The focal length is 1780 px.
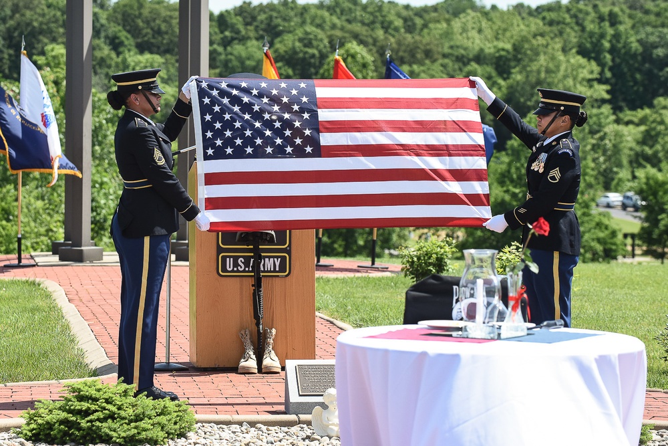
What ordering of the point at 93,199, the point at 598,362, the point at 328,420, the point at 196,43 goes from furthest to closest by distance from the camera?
the point at 93,199 > the point at 196,43 > the point at 328,420 > the point at 598,362

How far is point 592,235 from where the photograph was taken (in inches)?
2886

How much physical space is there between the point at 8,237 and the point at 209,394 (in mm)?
34972

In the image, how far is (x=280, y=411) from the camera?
1186 centimetres

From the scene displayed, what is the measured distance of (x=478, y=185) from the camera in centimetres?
1267

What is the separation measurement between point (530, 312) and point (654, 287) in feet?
63.6

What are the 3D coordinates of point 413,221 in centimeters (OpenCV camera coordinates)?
(55, -1, 1231)

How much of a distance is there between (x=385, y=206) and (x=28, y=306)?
29.5ft

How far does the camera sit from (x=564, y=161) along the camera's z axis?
11026 millimetres

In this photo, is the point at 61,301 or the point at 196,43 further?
the point at 196,43

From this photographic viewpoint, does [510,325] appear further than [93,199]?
No

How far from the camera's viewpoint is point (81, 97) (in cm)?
3066

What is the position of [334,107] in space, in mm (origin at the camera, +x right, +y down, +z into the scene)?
(2, -817, 12574)

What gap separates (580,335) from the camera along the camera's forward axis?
26.7 ft

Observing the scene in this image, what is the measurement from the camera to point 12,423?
10593 mm

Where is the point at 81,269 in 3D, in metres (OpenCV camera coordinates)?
(-4.09, 0.75, 28.82)

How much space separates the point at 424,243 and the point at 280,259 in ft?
41.8

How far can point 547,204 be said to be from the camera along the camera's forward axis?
436 inches

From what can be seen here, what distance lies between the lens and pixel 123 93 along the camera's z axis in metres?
11.8

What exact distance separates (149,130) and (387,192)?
1839 mm

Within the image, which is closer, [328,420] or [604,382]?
[604,382]

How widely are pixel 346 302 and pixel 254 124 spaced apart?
34.2 ft

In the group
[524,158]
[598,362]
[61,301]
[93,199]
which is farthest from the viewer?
[524,158]
